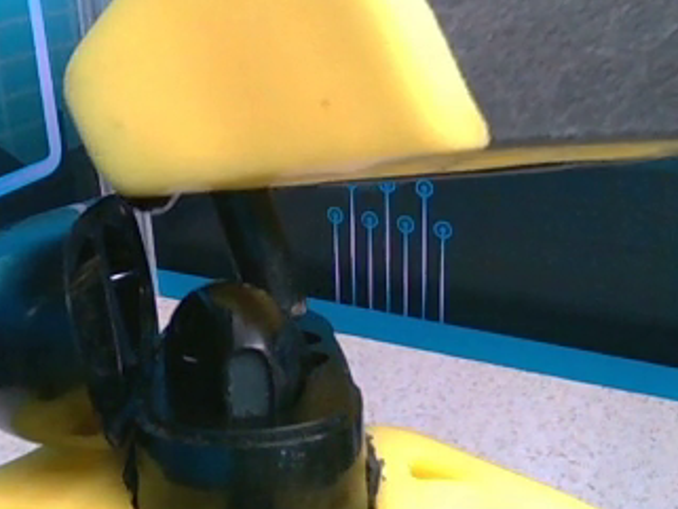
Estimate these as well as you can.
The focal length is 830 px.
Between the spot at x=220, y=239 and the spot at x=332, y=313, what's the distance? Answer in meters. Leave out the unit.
0.156

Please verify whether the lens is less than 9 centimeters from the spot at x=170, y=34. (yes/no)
yes

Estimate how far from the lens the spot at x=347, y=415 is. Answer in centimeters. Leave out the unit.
7.5

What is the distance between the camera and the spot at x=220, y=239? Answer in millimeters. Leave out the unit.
904

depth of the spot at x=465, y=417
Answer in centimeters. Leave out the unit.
67.0

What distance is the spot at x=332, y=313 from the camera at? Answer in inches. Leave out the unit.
33.3

